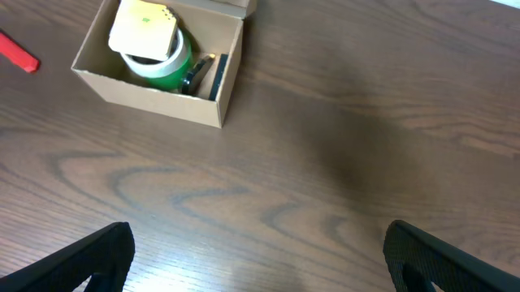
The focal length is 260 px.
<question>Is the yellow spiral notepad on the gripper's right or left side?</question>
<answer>left</answer>
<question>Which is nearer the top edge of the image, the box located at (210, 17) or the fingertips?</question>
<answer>the box located at (210, 17)</answer>
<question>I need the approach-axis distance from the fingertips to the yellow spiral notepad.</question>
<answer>312 mm</answer>
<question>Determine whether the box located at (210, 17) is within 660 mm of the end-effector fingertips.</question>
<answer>yes</answer>
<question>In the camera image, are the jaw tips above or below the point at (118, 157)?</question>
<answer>below</answer>
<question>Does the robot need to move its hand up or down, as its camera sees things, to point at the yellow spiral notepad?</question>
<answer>up</answer>
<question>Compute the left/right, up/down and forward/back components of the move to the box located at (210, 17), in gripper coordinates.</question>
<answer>left 71 mm, up 81 mm, forward 347 mm</answer>
